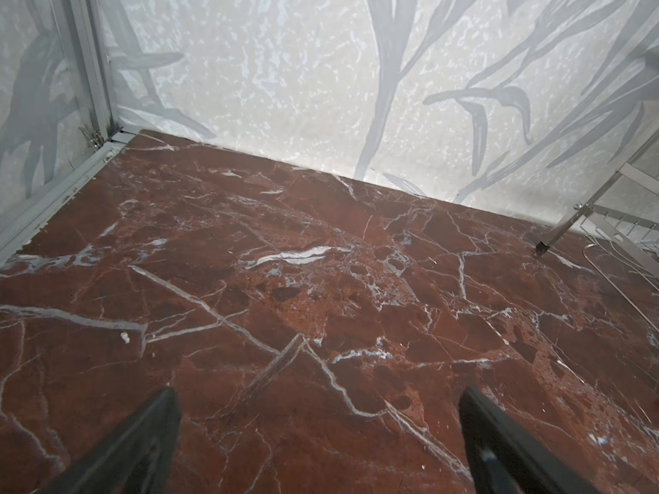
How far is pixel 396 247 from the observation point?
354 mm

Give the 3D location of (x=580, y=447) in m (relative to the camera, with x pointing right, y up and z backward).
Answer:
(0.206, -0.154, -0.233)

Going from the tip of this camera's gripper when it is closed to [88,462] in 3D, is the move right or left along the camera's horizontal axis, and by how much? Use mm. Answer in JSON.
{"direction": "left", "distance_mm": 54}

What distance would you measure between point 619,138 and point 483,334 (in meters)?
0.485

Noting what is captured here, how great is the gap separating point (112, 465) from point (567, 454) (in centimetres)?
30.8

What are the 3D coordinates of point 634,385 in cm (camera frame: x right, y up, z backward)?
(32.9, -14.0, -30.7)

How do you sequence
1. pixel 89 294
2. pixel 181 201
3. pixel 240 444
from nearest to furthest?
pixel 240 444
pixel 89 294
pixel 181 201

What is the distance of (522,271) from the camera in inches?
15.95

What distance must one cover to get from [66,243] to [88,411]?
13.7cm

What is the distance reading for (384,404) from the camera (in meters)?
0.209

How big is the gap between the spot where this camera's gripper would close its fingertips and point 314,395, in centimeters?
11.4

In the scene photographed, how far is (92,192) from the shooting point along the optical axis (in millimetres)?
266

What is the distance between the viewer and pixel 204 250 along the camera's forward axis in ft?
0.850

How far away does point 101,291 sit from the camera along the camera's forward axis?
7.98 inches

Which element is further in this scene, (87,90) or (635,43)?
(635,43)

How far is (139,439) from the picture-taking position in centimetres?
7.4

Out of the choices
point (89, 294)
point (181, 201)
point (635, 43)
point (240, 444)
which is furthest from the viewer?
point (635, 43)

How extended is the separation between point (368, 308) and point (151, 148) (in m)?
0.326

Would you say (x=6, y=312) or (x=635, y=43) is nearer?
(x=6, y=312)

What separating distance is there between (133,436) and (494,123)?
55.8cm

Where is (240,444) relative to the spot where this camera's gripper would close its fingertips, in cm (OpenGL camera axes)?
(-5.1, -6.1, -6.9)

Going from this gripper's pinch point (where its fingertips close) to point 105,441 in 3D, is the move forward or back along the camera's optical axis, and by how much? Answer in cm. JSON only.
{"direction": "back", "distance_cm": 2.7}

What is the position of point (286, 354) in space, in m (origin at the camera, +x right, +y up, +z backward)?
(-0.033, -0.077, -0.213)

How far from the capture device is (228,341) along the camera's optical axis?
0.206 meters

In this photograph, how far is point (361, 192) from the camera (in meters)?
0.429

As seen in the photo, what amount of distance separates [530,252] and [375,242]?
0.942 feet
